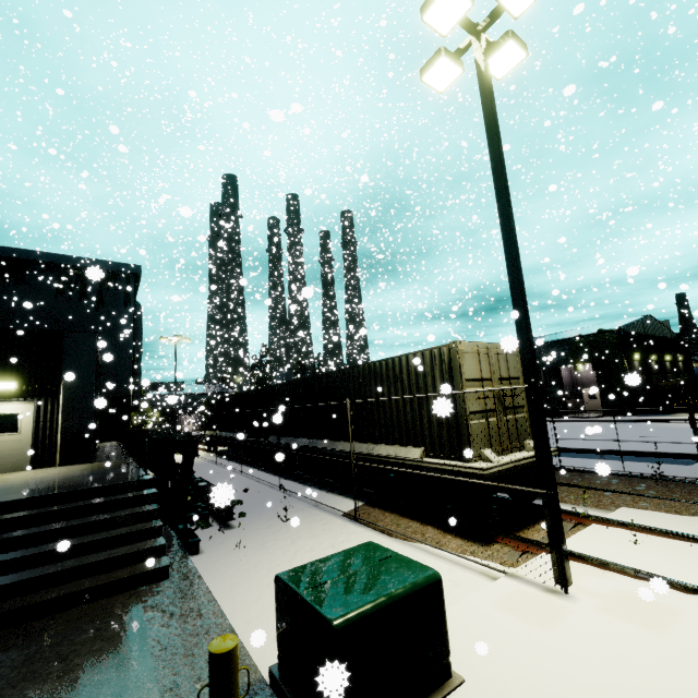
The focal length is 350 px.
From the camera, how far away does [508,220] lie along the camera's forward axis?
19.7 ft

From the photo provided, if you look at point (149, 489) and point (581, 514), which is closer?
point (581, 514)

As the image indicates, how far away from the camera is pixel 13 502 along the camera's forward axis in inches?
287

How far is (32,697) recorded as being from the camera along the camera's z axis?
3871mm

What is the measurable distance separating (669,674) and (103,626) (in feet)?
23.1

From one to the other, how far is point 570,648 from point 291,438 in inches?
465

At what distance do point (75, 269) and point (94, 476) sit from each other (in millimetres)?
24727

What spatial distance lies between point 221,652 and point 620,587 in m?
5.57

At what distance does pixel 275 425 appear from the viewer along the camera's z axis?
1648 centimetres

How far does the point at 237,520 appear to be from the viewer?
394 inches

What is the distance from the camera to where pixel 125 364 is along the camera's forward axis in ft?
91.4

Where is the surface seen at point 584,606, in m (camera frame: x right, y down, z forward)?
(3.12, 3.43, 4.64)

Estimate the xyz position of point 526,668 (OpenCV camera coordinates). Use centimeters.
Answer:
(187, 336, 368)

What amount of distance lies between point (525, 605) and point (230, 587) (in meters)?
4.77

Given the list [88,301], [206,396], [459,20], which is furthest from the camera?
[206,396]

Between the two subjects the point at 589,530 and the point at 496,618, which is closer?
the point at 496,618

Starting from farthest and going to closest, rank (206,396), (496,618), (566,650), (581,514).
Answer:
(206,396)
(581,514)
(496,618)
(566,650)

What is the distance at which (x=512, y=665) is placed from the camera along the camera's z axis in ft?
12.2

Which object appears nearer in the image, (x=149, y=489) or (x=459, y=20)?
(x=459, y=20)

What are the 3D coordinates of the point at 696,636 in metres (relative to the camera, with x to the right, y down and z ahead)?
(3.92, 3.24, 3.94)

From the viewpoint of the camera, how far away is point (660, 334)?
40.4 meters

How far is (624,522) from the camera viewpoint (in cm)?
702

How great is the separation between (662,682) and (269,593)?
5.09m
